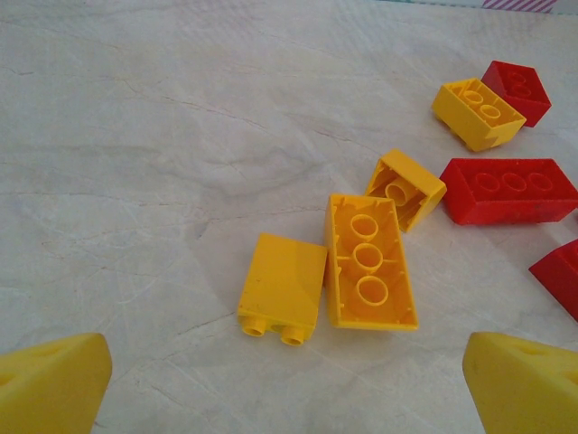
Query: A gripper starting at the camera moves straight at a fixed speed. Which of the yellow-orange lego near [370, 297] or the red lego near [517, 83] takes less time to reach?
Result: The yellow-orange lego
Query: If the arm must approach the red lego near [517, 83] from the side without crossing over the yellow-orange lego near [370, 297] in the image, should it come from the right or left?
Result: Right
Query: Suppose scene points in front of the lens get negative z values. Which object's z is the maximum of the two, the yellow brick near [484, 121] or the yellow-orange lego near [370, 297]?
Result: The yellow-orange lego
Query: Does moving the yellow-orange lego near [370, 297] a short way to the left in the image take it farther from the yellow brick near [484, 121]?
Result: Yes
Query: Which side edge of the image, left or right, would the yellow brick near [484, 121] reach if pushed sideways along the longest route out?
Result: Left
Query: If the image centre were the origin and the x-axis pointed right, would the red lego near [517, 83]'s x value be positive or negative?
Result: Positive
